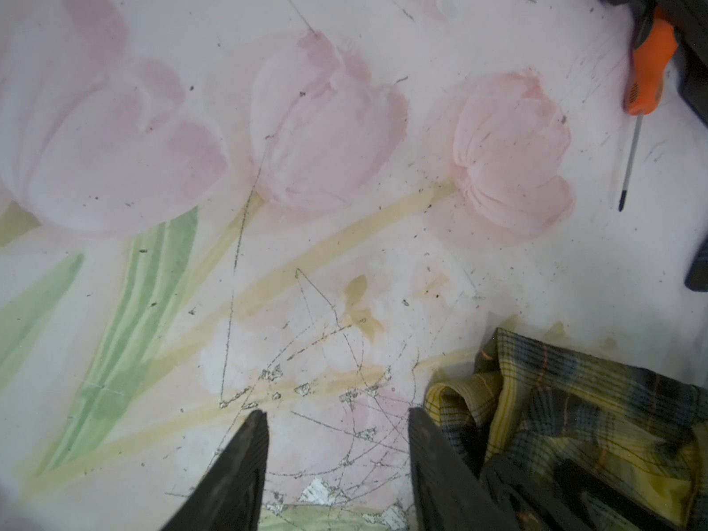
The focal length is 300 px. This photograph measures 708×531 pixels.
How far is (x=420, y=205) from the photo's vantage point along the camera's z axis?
0.191 meters

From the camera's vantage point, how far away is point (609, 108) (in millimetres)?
242

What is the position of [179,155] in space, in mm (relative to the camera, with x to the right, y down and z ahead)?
(-89, -53, 146)

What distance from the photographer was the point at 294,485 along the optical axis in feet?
0.552

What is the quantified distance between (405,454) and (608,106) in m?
0.288

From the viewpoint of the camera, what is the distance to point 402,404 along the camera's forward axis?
18.9 cm

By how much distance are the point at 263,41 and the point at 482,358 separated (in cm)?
22.6

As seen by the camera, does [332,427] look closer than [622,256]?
Yes

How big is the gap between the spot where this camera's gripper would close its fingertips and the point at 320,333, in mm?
77

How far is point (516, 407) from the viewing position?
0.587ft

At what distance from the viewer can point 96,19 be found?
13.3cm

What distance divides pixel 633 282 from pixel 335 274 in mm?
252

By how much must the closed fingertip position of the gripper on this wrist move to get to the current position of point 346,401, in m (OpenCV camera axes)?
(0.000, 0.027, 0.081)

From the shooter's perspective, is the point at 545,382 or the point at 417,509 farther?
the point at 545,382

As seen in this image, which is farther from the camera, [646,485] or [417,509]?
[646,485]

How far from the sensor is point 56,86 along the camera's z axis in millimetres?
129

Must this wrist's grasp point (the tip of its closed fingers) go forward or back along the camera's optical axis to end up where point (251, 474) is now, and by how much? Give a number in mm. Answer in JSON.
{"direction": "back", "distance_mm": 18}

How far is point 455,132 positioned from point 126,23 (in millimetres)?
190

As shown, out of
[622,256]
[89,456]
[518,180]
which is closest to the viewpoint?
[89,456]

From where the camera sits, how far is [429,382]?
0.195 meters

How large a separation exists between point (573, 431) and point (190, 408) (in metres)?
0.220

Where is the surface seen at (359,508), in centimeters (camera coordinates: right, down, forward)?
(0.3, 13.5, 18.1)

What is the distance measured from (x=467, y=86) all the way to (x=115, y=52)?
203mm

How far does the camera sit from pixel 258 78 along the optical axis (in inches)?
6.20

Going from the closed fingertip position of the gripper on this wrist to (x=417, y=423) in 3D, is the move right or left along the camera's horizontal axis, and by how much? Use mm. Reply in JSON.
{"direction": "right", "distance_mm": 23}

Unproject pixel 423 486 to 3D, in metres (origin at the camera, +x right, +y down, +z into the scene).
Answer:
(0.018, 0.055, 0.082)

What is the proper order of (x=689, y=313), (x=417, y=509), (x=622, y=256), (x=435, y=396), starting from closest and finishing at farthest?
(x=417, y=509) → (x=435, y=396) → (x=622, y=256) → (x=689, y=313)
